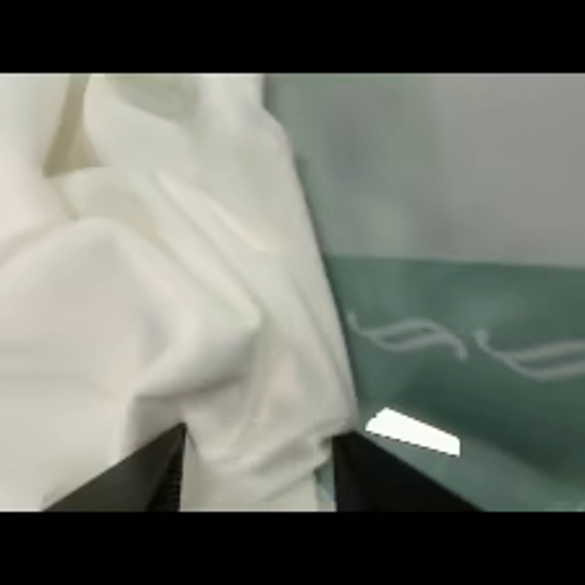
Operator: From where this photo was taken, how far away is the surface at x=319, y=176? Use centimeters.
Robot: About 16 cm.
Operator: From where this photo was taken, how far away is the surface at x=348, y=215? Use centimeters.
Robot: About 16 cm.
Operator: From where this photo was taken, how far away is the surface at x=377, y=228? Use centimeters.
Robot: About 15 cm.
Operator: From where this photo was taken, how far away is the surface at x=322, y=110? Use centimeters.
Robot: About 15 cm.
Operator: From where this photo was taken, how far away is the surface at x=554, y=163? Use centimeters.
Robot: About 11 cm.
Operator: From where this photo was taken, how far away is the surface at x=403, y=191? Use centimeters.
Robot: About 14 cm.
